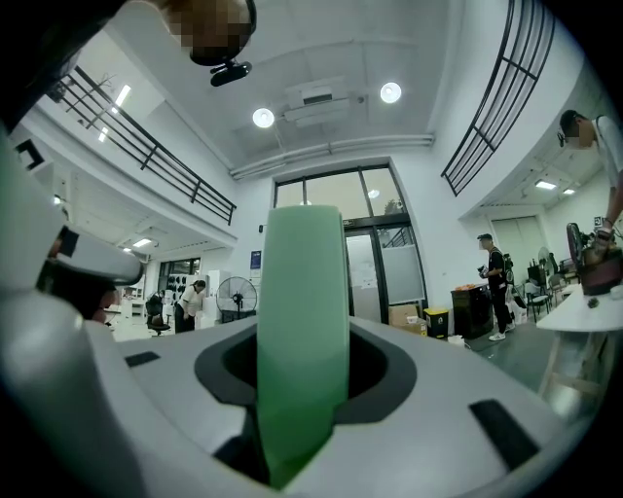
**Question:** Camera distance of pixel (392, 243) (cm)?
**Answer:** 297 centimetres

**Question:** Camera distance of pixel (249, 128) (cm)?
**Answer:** 339 centimetres

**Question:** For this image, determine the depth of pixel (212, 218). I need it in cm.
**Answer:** 307 centimetres

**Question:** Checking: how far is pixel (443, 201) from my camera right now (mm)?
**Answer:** 2563 millimetres

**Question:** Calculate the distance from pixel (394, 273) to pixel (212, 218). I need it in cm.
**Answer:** 425 centimetres

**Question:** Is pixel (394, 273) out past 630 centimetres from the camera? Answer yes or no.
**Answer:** No

